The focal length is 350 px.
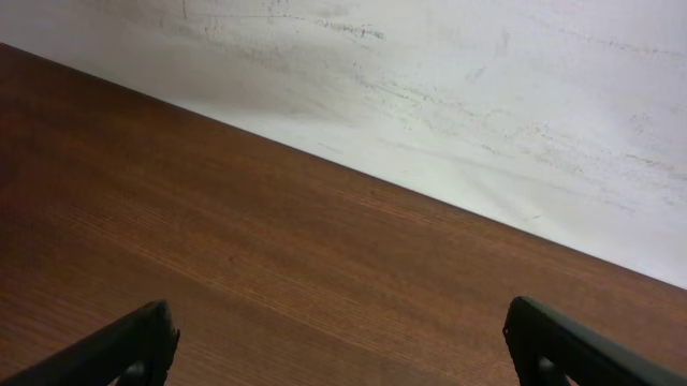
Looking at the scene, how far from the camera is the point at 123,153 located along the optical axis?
342 millimetres

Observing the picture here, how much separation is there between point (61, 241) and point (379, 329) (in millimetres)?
293

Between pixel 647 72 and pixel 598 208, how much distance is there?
4.43 inches

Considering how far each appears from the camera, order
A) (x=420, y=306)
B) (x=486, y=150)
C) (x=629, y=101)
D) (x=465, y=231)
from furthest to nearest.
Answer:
1. (x=465, y=231)
2. (x=420, y=306)
3. (x=486, y=150)
4. (x=629, y=101)

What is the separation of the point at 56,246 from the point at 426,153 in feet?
1.106

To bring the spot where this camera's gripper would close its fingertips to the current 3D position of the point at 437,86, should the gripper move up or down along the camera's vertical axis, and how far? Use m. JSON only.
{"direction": "up", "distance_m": 0.112}

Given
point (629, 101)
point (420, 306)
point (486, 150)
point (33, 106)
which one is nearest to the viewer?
point (629, 101)

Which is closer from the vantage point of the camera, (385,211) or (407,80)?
(407,80)

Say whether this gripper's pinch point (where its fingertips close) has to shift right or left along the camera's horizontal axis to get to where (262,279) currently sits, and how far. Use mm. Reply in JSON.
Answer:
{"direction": "left", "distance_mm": 71}

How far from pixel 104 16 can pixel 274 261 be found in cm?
26.1

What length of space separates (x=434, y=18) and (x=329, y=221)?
0.618 ft

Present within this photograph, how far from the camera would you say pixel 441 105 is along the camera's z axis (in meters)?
0.262

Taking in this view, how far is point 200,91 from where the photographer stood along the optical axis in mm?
333

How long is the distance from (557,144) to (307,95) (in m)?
0.199

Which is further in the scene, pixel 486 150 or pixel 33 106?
pixel 33 106

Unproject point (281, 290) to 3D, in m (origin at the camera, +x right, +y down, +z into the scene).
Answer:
(-0.055, 0.084, 0.305)

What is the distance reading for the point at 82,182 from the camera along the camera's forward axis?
32.9 centimetres

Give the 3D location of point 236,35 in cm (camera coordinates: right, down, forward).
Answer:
(-8.6, -12.6, 27.6)

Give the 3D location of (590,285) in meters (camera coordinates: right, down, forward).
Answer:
(0.229, 0.085, 0.320)

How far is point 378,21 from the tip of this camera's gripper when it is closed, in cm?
21.4

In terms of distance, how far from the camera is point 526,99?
0.785 ft

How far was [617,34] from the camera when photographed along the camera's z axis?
0.202 metres

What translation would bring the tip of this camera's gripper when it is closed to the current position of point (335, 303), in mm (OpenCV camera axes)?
(-7, 62, 208)

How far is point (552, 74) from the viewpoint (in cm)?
22.5

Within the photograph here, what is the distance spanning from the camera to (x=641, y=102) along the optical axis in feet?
0.716

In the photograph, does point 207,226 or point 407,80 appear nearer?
point 407,80

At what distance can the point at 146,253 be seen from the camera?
1.015 ft
